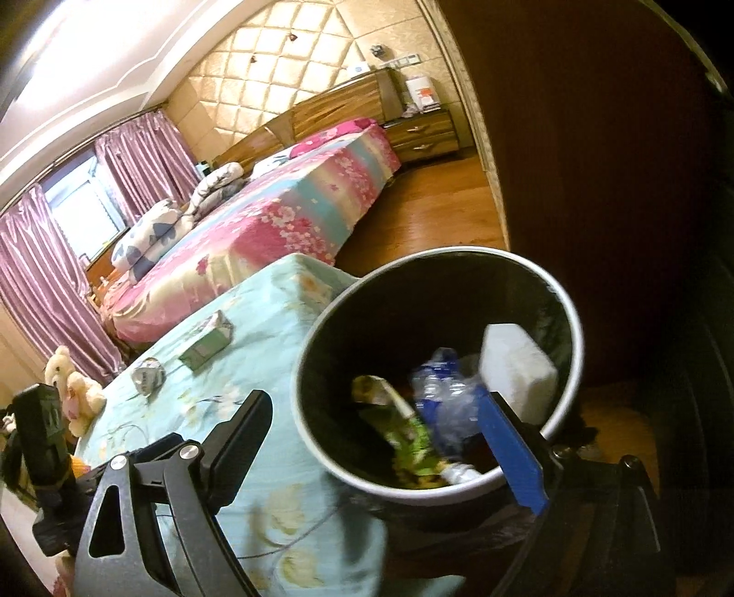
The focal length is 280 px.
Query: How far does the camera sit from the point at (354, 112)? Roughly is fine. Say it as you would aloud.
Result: one thousand seven hundred forty-seven millimetres
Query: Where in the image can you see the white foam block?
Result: (515, 370)
